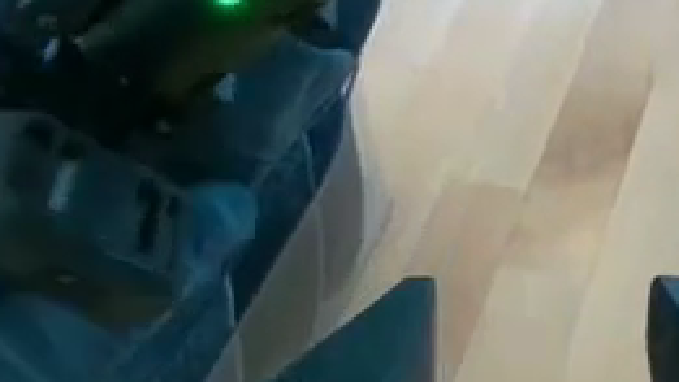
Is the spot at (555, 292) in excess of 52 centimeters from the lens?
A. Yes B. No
B
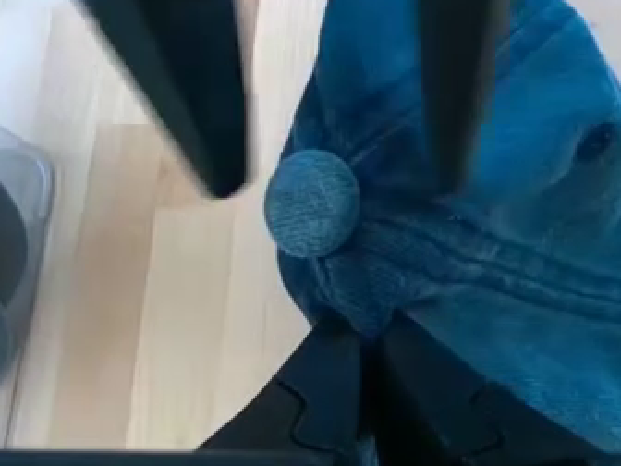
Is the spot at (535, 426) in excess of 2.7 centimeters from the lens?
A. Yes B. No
A
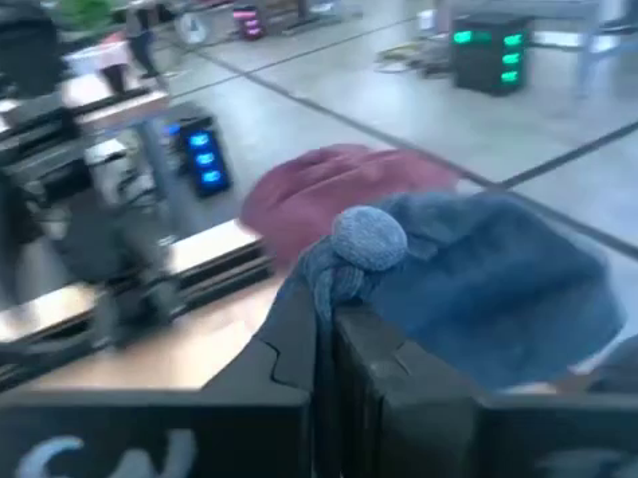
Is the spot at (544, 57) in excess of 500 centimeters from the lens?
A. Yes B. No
B
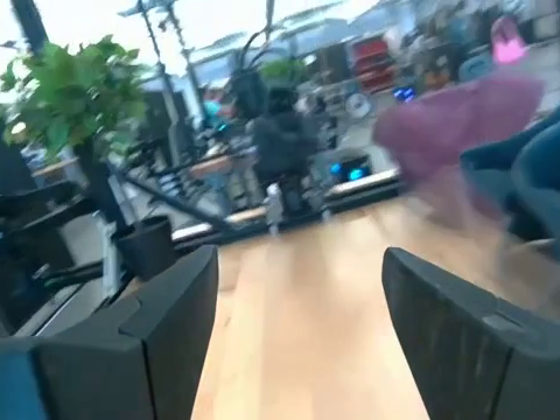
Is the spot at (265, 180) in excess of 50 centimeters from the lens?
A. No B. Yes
B
